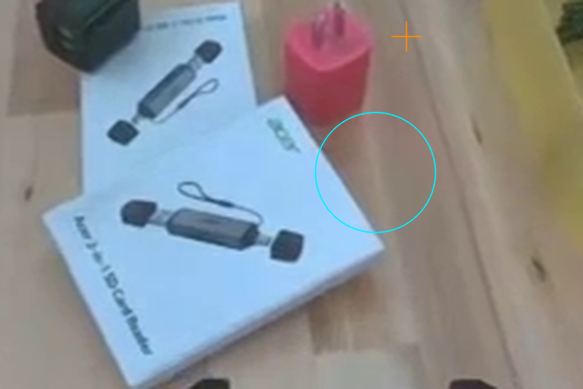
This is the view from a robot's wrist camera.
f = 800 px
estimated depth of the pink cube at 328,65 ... 359mm
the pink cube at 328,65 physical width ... 40mm
